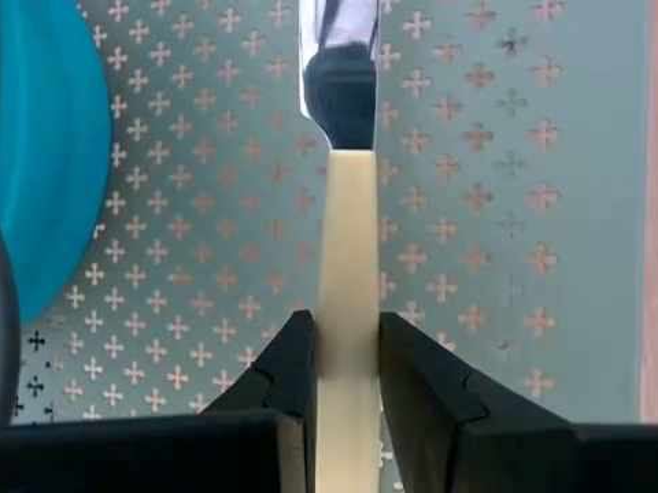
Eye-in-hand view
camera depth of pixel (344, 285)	110 mm
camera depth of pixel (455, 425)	60 mm
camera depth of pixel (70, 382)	140 mm
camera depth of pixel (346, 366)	107 mm
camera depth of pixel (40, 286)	116 mm
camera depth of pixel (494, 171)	114 mm
